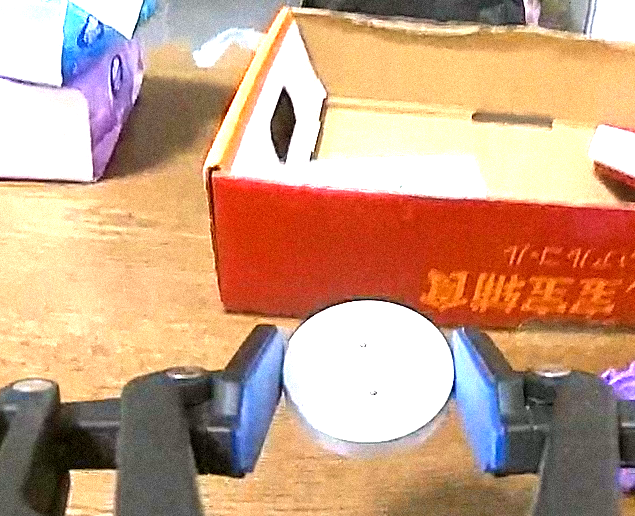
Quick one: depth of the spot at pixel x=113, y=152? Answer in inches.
17.1
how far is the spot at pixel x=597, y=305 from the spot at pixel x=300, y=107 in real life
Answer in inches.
8.8
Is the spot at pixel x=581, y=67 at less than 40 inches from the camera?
yes
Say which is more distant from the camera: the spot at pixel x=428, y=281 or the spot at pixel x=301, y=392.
spot at pixel x=428, y=281
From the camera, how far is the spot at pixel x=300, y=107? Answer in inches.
16.9
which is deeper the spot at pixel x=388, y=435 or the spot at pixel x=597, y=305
spot at pixel x=597, y=305
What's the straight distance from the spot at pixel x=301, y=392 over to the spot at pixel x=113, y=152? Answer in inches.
13.2
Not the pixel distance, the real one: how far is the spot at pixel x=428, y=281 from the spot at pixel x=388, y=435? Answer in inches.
6.6
